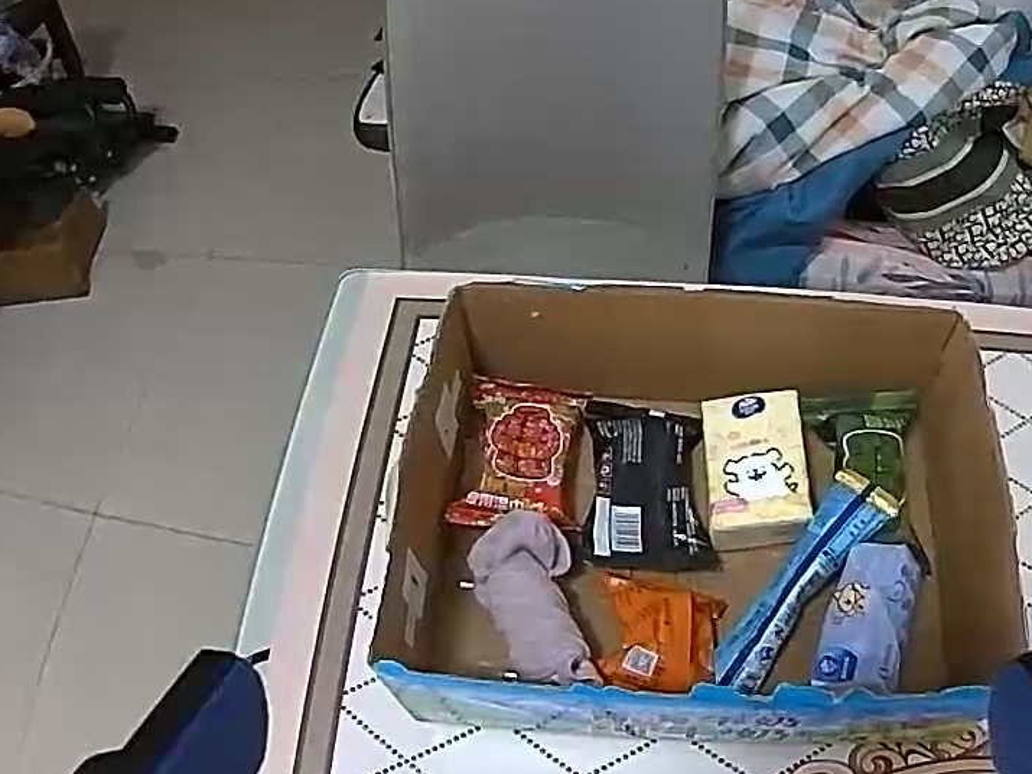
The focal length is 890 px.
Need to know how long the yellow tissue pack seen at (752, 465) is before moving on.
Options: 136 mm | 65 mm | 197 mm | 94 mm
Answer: 94 mm
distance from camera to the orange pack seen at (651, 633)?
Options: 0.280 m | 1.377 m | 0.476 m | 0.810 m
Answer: 0.476 m
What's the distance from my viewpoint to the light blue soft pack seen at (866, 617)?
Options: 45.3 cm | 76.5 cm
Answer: 45.3 cm
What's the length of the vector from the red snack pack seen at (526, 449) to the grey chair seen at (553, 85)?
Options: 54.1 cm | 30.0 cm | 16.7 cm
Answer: 54.1 cm
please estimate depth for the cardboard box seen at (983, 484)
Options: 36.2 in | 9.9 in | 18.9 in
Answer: 18.9 in
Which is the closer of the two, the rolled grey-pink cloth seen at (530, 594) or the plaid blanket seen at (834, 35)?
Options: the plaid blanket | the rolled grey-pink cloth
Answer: the rolled grey-pink cloth
